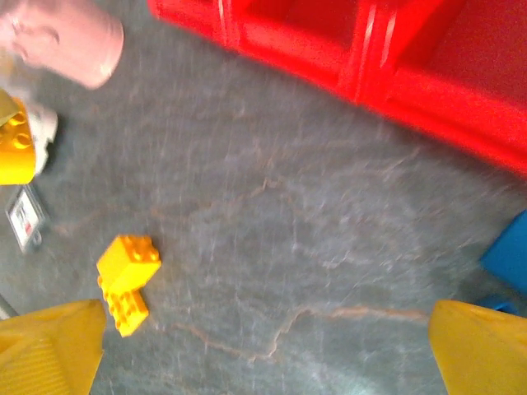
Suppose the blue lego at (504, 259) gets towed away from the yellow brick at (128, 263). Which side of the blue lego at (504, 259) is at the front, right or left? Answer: right
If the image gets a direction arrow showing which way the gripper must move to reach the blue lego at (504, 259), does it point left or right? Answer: right
